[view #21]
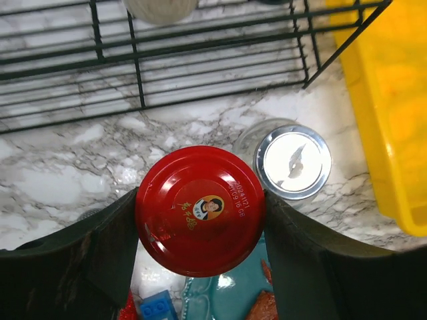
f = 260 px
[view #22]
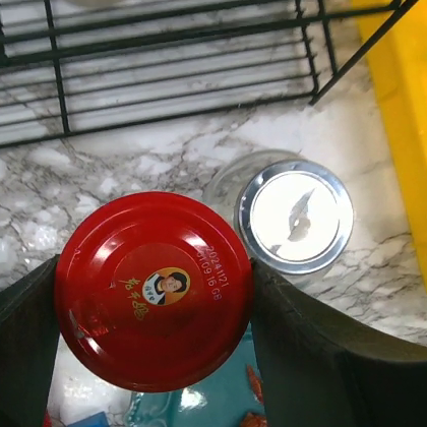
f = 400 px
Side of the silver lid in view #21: right.
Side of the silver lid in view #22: right.
